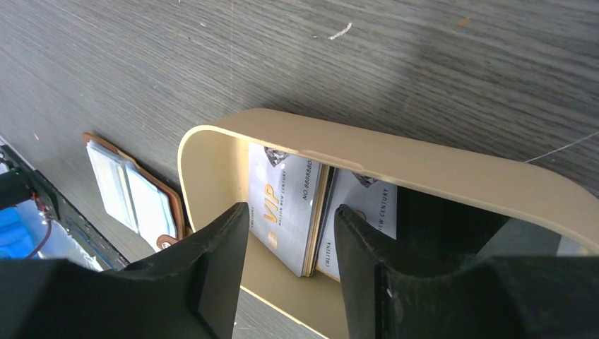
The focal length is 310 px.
State the lateral offset of the pale VIP card @ (x=369, y=194) with respect to the gripper tips. Answer in a sentence.
Answer:
The lateral shift required before the jaws line up with the pale VIP card @ (x=369, y=194) is 35 mm to the right.
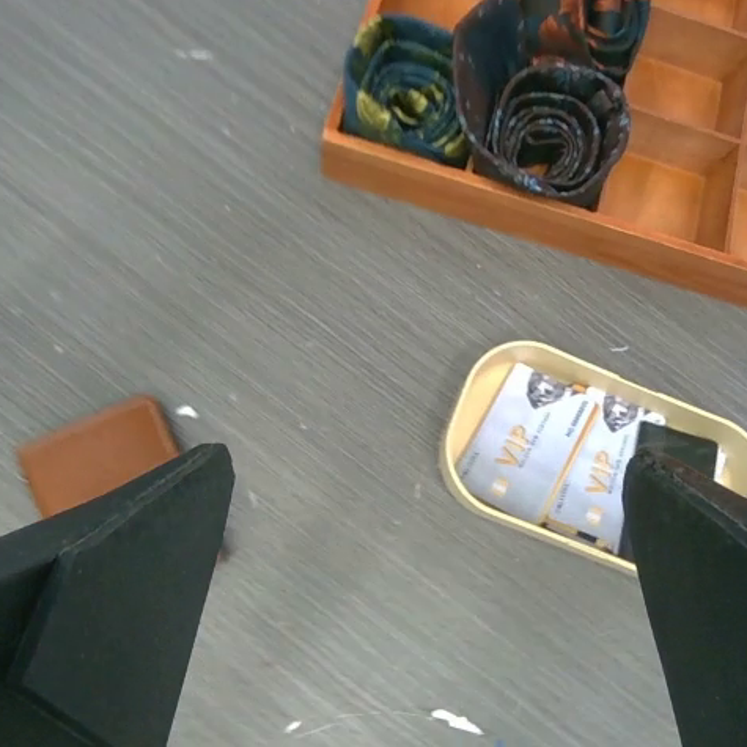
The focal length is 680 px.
State the lateral offset of the beige oval tray @ (x=746, y=475) with respect to the gripper tips. Answer in a sentence.
Answer:
The lateral shift required before the jaws line up with the beige oval tray @ (x=746, y=475) is 191 mm to the right.
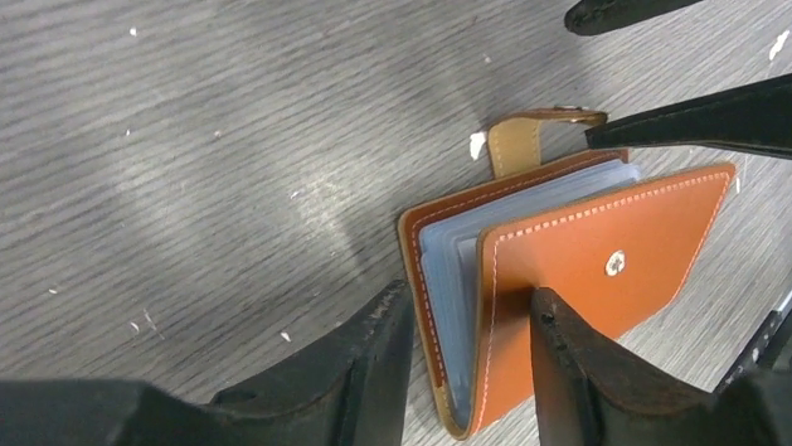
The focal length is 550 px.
State the lateral offset of the wallet @ (x=583, y=229) with respect to the gripper tips. Answer in a sentence.
Answer:
The lateral shift required before the jaws line up with the wallet @ (x=583, y=229) is 32 mm to the right.
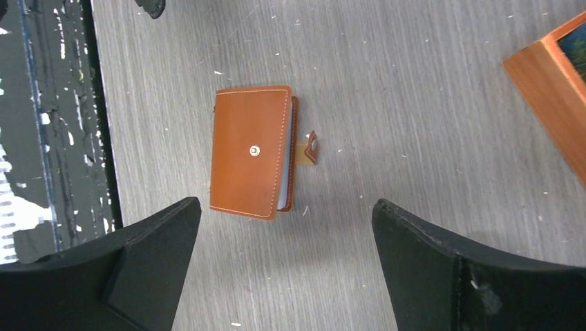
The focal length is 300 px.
State the lateral offset of the wallet @ (x=259, y=152) with respect to the gripper tips. Answer in a sentence.
Answer:
The lateral shift required before the jaws line up with the wallet @ (x=259, y=152) is 20 mm to the left.
